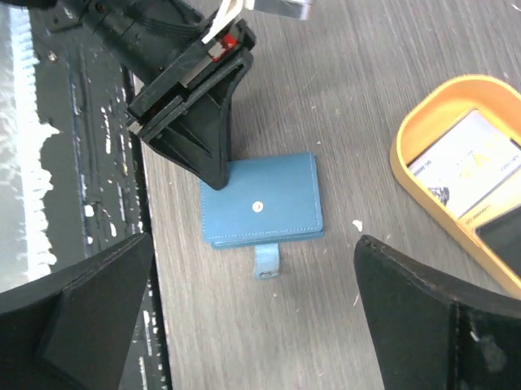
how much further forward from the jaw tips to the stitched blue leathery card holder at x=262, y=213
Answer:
10.1 centimeters.
